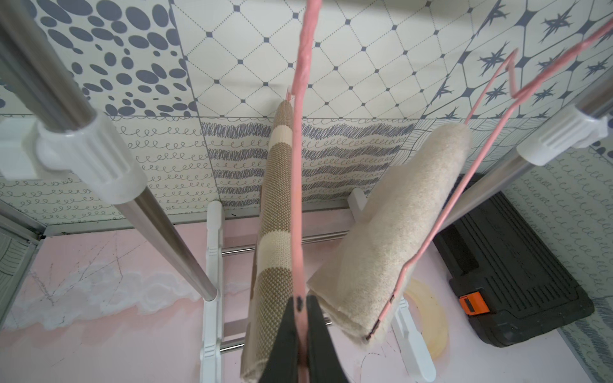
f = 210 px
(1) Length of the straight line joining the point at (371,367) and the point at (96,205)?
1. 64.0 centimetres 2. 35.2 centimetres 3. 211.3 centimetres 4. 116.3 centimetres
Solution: 1. 64.0 centimetres
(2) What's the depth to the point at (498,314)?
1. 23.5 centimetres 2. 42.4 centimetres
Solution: 2. 42.4 centimetres
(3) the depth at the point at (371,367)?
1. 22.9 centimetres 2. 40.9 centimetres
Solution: 2. 40.9 centimetres
